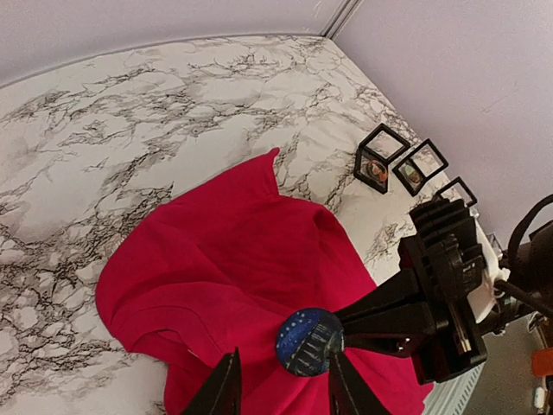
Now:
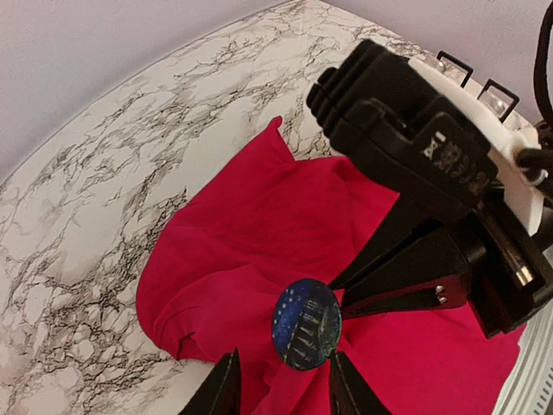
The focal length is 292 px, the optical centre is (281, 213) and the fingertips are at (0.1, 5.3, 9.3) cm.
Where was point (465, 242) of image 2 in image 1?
[437, 315]
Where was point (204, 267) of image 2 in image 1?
[180, 271]
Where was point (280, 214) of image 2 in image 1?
[255, 241]
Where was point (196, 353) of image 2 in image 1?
[154, 350]
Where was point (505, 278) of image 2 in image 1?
[451, 344]
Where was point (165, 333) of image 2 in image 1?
[128, 323]
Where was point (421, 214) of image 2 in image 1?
[414, 288]
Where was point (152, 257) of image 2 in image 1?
[126, 243]
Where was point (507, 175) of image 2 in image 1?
[483, 287]
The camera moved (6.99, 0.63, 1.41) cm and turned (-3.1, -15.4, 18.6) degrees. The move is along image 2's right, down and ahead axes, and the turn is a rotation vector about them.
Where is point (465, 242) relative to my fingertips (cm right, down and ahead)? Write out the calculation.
Same point in image 1: (437, 315)
Lens distortion: too large to triangulate
Depth ≈ 9.8 cm
Right of the camera ≈ 7.2 cm
Down from the camera ≈ 1.1 cm
Offset = (right, down, depth) - fingertips = (7.2, 1.1, 9.8) - (0.1, 5.3, 9.3) = (7.1, -4.2, 0.5) cm
Would closing now pinch that exact spot? no
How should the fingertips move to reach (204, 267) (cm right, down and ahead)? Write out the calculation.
Same point in image 1: (180, 271)
Lens distortion: small
Without the rotation = (180, 271) rotated by (3.1, 15.4, -18.6) degrees = (281, 268)
Disparity in x = 281 - 204 = 77 px
Pixels from centre = 281 - 281 = 0 px
Depth = (focal length · move right - pixels from centre · move ahead) / disparity = (292 · 6.99 - 0 · 1.41) / 77 = (2041.08 - 0) / 77 = 2041.08 / 77 = 26.5 cm
Right of the camera ≈ -7.3 cm
Down from the camera ≈ 5.1 cm
Offset = (right, down, depth) - fingertips = (-7.3, 5.1, 26.5) - (0.1, 5.3, 9.3) = (-7.4, -0.2, 17.2) cm
Would closing now pinch that exact spot? no
